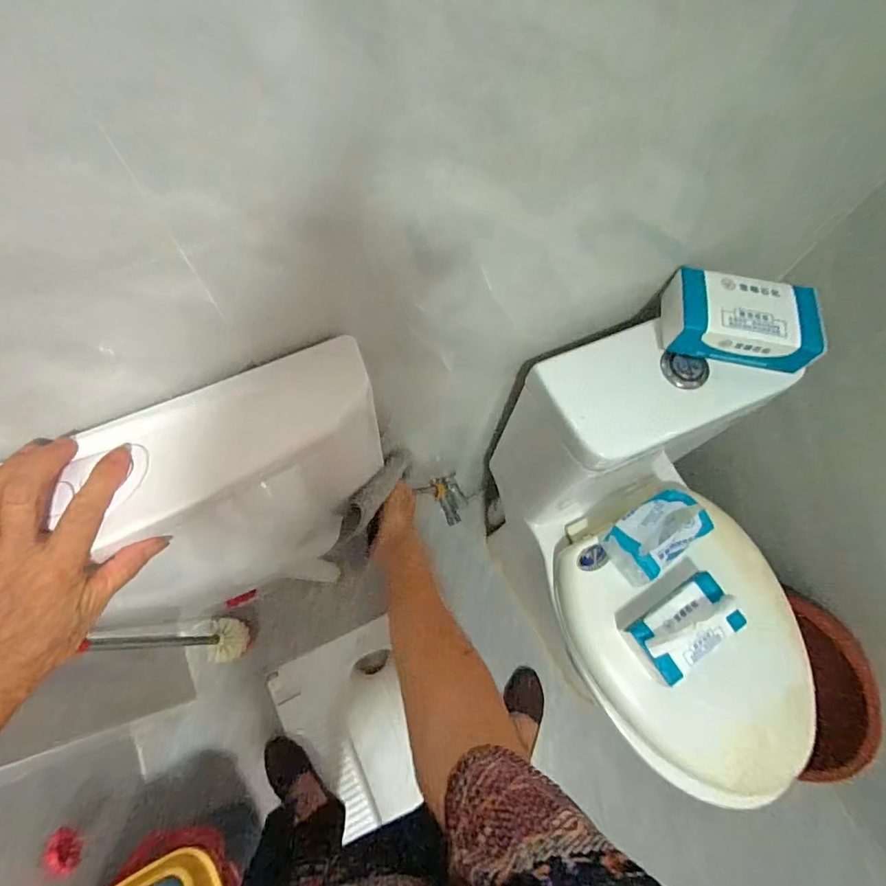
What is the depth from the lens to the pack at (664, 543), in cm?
76.5
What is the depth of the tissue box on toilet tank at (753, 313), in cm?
54.7
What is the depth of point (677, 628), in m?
0.686
